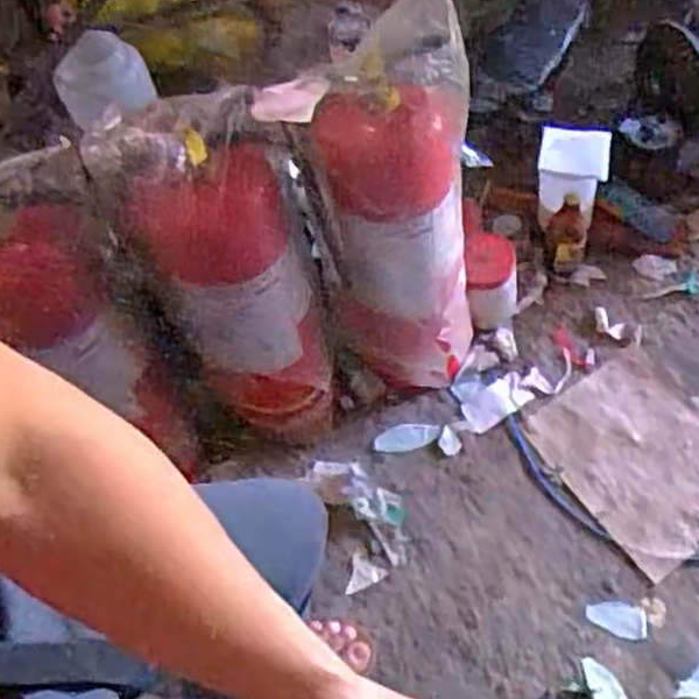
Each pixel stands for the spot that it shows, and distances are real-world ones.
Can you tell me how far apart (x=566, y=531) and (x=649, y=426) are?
0.685 feet

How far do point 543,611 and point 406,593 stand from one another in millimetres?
188

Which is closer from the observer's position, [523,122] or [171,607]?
[171,607]

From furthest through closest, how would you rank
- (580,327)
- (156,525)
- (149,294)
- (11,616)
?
(580,327)
(149,294)
(11,616)
(156,525)

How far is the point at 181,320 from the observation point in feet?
3.62

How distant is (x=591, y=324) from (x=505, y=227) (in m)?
0.22

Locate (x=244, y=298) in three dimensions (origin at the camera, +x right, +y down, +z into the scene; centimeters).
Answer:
(-12.4, -6.4, 106.3)

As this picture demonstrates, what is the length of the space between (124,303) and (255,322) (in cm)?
15.9

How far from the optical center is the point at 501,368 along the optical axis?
1.40 metres

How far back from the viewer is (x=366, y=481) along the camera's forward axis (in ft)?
4.38

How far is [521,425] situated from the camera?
4.412 feet

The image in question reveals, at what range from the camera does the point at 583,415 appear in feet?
4.38

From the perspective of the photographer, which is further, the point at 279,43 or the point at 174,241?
the point at 279,43

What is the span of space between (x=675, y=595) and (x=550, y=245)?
0.57m

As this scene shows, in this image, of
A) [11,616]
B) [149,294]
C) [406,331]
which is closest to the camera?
[11,616]

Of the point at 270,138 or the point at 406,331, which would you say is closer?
the point at 270,138

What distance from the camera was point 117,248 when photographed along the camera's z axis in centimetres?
101.0

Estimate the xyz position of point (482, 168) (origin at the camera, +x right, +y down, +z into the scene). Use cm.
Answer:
(23.1, -31.5, 147.4)

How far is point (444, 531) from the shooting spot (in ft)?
4.22

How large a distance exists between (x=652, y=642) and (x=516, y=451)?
0.32 metres

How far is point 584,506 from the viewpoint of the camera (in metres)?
1.27

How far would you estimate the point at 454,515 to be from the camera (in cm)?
129.4

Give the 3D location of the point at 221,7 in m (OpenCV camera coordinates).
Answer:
(-0.256, -0.692, 1.731)
